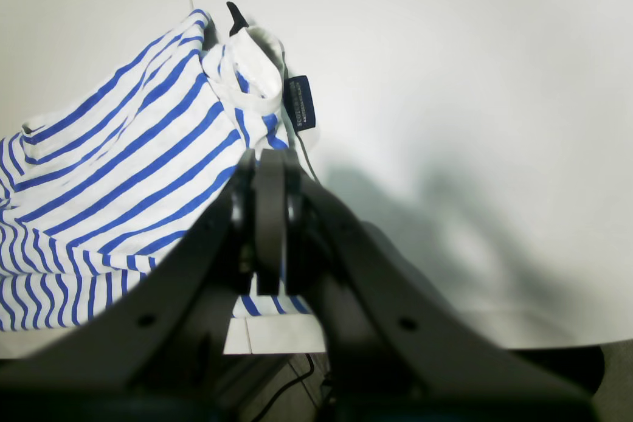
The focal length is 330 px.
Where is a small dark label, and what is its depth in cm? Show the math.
Location: (297, 94)
Opposite edges: (292, 77), (304, 129)
Size in the image = √((304 − 292)² + (129 − 77)²) = 53 px
Actual size ≈ 3.3 cm
Depth = focal length × actual size / size in the image = 330 × 3.3 / 53 = 20.5 cm
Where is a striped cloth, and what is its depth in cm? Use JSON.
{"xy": [92, 188], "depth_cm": 26.9}
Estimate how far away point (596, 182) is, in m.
0.149
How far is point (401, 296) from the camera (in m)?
0.064
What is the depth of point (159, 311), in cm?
6.0
